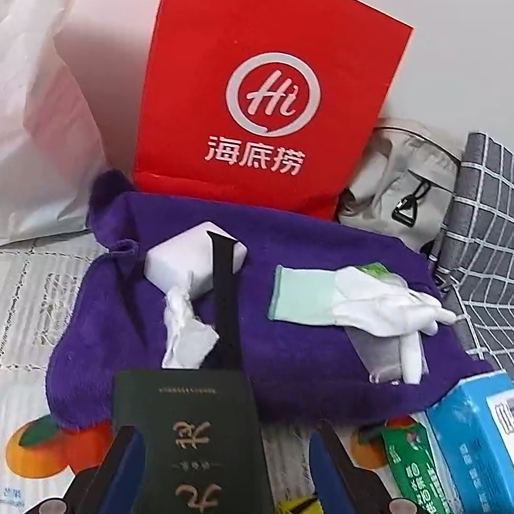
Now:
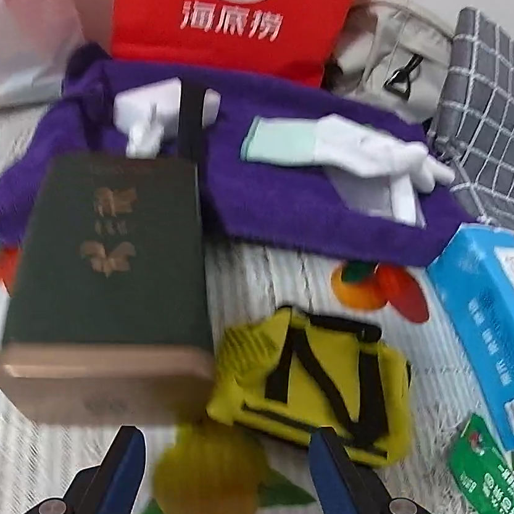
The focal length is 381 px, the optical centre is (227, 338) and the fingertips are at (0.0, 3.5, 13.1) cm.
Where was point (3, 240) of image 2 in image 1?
[62, 424]
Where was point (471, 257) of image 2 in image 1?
[466, 410]
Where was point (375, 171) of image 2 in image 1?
[390, 332]
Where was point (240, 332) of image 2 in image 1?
out of view
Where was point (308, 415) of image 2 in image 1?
out of view
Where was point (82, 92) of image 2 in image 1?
[116, 248]
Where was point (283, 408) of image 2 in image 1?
out of view
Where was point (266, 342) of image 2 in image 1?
out of view
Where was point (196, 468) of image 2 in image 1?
out of view
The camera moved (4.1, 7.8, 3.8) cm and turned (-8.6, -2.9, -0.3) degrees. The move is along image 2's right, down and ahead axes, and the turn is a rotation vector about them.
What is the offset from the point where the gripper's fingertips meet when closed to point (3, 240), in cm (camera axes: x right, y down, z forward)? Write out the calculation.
In image 1: (62, 424)
Lens distortion: too large to triangulate
Depth ~ 19.6 cm
Right of the camera ~ -13.6 cm
Down from the camera ~ -5.9 cm
Offset = (right, down, depth) - fingertips = (-13.6, -5.9, 19.6) - (0.0, 3.5, 13.1) = (-13.6, -9.4, 6.5) cm
Is that point where the fingertips would close? no
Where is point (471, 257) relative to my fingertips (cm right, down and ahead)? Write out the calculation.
In image 1: (466, 410)
Lens distortion: too large to triangulate
Depth ~ 21.7 cm
Right of the camera ~ 16.7 cm
Down from the camera ~ -5.6 cm
Offset = (right, down, depth) - fingertips = (16.7, -5.6, 21.7) - (0.0, 3.5, 13.1) = (16.7, -9.1, 8.6) cm
Is that point where the fingertips would close? no
